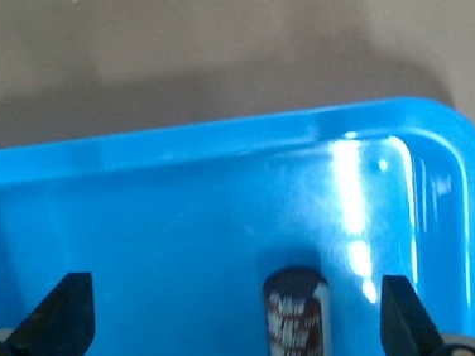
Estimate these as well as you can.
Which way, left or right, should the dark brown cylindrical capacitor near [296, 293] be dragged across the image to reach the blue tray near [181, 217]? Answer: left
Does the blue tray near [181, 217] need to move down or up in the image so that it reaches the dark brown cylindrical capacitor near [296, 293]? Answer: down
